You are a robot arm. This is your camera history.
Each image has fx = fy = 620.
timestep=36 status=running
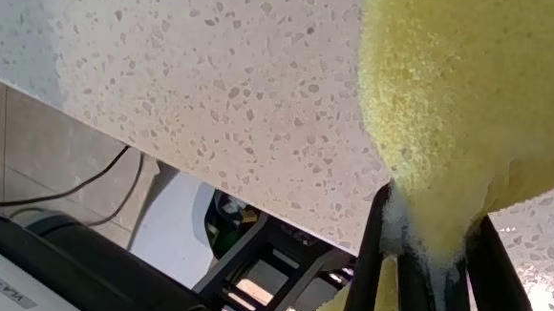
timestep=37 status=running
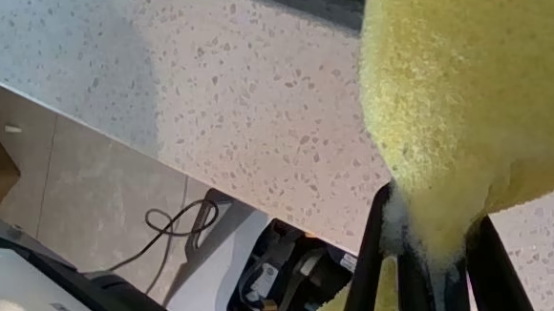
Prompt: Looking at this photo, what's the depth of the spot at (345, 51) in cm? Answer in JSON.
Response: {"value_cm": 29.6}

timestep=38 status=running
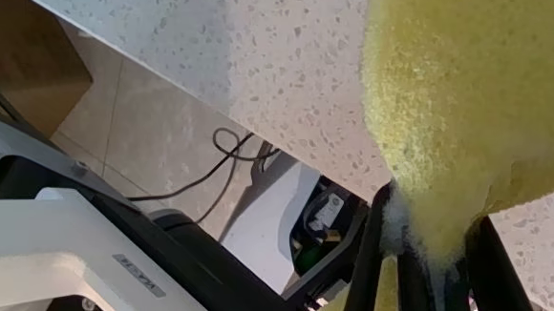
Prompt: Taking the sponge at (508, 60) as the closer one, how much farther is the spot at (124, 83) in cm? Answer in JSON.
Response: {"value_cm": 152.5}

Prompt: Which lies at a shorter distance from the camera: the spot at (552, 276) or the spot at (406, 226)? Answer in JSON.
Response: {"value": "spot at (406, 226)"}

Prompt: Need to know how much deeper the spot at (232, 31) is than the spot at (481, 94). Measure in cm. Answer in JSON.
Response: {"value_cm": 19.3}

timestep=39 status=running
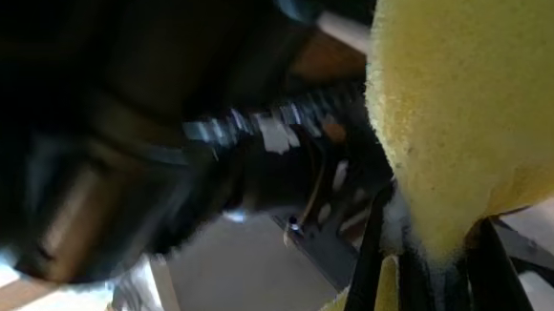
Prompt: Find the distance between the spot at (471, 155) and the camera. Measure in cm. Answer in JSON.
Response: {"value_cm": 10.7}

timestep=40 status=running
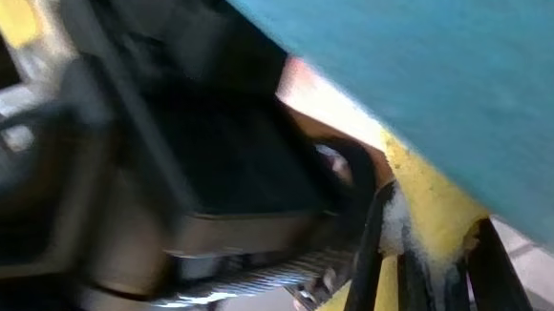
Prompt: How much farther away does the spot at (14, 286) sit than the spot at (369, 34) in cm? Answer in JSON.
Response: {"value_cm": 10.8}

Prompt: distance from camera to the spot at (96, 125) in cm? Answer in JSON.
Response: {"value_cm": 15.7}

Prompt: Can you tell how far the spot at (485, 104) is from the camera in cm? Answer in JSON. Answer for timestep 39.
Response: {"value_cm": 10.7}

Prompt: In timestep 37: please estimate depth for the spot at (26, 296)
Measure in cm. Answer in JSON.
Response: {"value_cm": 40.4}

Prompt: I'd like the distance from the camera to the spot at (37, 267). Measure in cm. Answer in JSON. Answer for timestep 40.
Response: {"value_cm": 17.9}

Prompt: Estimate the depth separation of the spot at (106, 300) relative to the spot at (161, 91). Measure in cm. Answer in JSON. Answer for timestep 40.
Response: {"value_cm": 2.7}

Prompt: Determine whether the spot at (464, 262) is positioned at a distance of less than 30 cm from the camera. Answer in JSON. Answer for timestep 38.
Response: {"value": true}

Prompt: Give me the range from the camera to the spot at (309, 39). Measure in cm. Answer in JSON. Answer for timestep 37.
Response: {"value_cm": 30.4}

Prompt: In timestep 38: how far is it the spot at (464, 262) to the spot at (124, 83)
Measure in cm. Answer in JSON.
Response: {"value_cm": 158.6}

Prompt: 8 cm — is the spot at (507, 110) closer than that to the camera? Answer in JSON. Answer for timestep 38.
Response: {"value": false}

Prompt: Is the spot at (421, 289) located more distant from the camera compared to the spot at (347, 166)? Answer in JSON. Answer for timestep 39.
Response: {"value": false}

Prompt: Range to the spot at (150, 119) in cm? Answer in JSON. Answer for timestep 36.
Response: {"value_cm": 27.8}

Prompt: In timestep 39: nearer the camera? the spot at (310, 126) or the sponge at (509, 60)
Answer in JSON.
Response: {"value": "sponge at (509, 60)"}

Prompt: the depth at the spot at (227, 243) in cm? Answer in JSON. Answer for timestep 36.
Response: {"value_cm": 108.5}

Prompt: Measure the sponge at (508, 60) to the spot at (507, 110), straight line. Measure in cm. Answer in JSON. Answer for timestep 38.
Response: {"value_cm": 0.9}

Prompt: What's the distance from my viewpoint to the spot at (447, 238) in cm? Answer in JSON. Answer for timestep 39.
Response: {"value_cm": 10.8}

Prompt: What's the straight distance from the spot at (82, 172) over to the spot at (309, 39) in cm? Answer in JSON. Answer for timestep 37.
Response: {"value_cm": 141.7}

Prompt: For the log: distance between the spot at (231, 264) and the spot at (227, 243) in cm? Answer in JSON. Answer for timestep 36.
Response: {"value_cm": 15.6}

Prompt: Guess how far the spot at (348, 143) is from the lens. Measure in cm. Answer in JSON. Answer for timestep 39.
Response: {"value_cm": 55.0}

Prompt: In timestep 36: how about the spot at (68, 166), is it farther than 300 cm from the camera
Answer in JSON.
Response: {"value": false}

